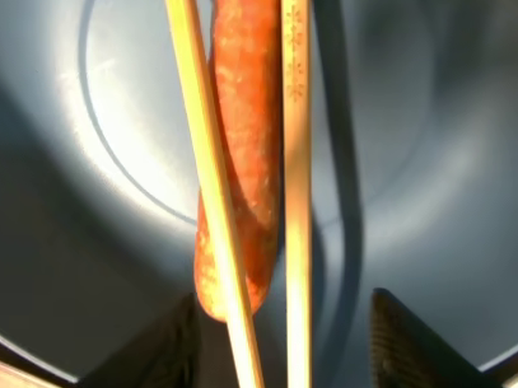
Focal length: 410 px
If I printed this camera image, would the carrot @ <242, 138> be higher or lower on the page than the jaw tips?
higher
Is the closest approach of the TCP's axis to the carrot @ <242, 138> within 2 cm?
no
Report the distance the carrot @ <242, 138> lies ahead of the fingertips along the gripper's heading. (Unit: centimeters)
3.9 cm
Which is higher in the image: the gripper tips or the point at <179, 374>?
the gripper tips
